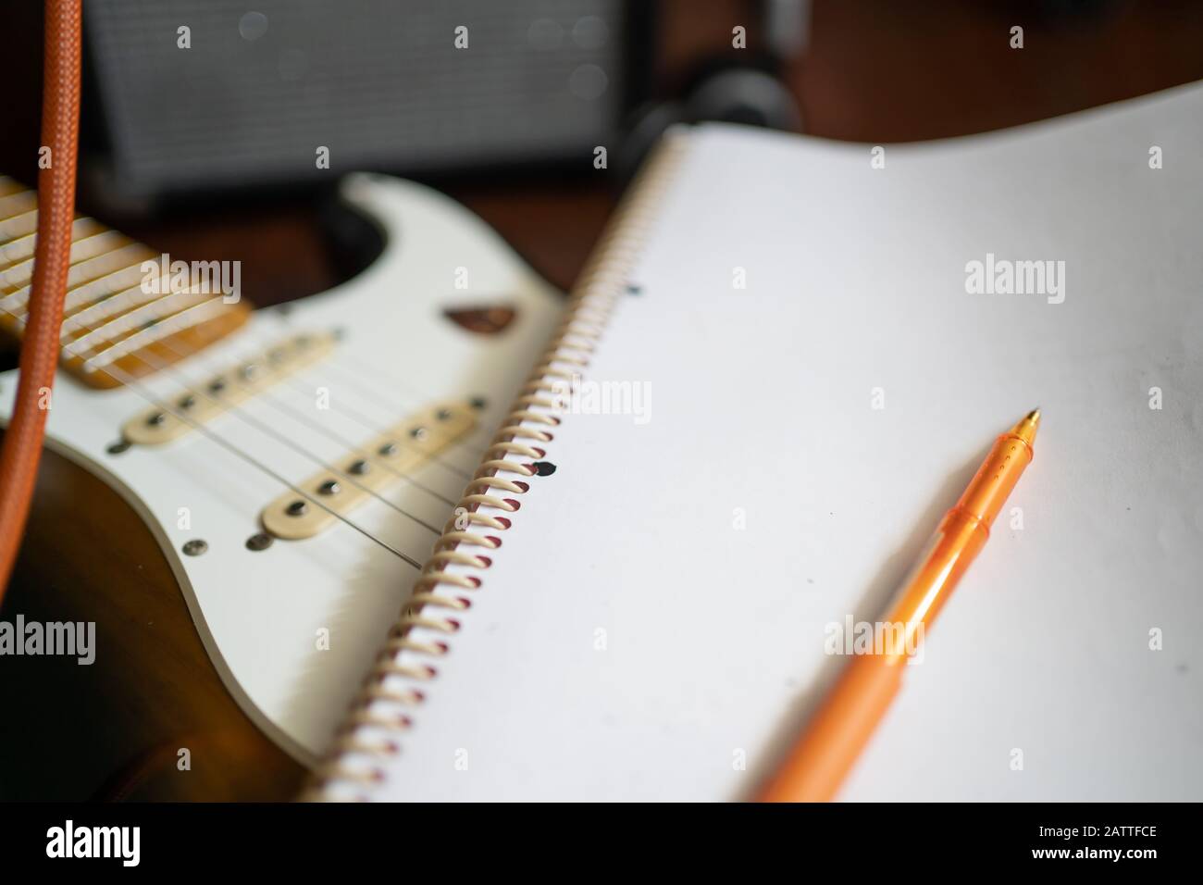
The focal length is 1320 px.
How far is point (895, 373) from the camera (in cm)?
33.5
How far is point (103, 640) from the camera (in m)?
0.319
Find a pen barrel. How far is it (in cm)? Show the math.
Pixel: (837, 732)
Edges: (787, 801), (889, 659)
Size in pixels = √((889 - 787)² + (801 - 659)²) = 175 px
Physical size ≈ 3.4 cm
Distance from the camera = focal length × physical size / size in pixels = 1320 × 3.4 / 175 = 25.6 cm
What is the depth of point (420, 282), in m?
0.465
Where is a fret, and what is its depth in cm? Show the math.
Pixel: (155, 332)
Edges: (83, 365), (224, 304)
Size in pixels = √((224 - 83)² + (365 - 304)²) = 154 px
Physical size ≈ 4.8 cm
Distance from the camera = focal length × physical size / size in pixels = 1320 × 4.8 / 154 = 41.1 cm
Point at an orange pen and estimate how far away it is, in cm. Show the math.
Pixel: (912, 623)
Edges: (793, 800), (1038, 409)
Size in pixels = √((1038 - 793)² + (800 - 409)²) = 461 px
Physical size ≈ 9.3 cm
Distance from the camera = focal length × physical size / size in pixels = 1320 × 9.3 / 461 = 26.6 cm
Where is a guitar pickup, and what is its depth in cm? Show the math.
Pixel: (225, 391)
Edges: (127, 441), (333, 335)
Size in pixels = √((333 - 127)² + (441 - 335)²) = 232 px
Physical size ≈ 6.9 cm
Distance from the camera = focal length × physical size / size in pixels = 1320 × 6.9 / 232 = 39.3 cm
